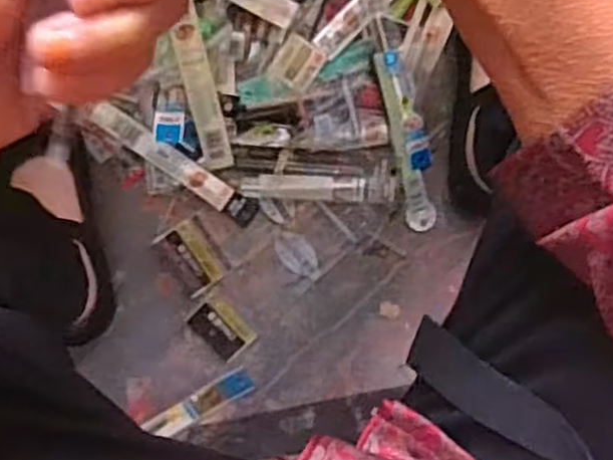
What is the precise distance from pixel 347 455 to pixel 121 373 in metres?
0.459

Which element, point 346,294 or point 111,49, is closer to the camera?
point 111,49

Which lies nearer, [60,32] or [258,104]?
[60,32]

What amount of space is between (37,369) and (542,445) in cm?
26.2

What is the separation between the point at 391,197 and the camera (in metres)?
0.712

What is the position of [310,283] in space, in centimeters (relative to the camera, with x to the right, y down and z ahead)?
(0.4, 5.2, 72.5)

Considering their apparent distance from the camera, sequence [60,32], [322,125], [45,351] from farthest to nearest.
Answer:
[322,125], [45,351], [60,32]

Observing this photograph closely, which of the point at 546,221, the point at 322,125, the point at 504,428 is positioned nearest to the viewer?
the point at 546,221

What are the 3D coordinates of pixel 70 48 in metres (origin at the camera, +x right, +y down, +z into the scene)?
(-0.060, -0.046, 0.193)

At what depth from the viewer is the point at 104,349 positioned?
72.2 cm

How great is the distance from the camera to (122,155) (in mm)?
709

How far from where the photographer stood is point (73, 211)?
2.168 ft

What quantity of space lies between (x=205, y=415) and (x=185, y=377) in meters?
0.042

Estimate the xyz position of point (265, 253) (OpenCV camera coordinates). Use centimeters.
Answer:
(-3.9, 2.3, 72.2)

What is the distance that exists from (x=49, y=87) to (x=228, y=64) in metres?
0.516

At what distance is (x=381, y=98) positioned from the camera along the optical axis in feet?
2.295

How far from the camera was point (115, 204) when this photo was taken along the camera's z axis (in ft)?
2.351

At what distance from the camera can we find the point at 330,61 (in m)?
0.696

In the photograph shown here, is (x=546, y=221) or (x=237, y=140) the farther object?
(x=237, y=140)

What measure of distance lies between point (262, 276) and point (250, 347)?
7.0cm

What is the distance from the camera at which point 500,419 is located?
0.340 metres

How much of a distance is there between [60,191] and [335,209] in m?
0.250

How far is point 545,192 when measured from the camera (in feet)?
0.812
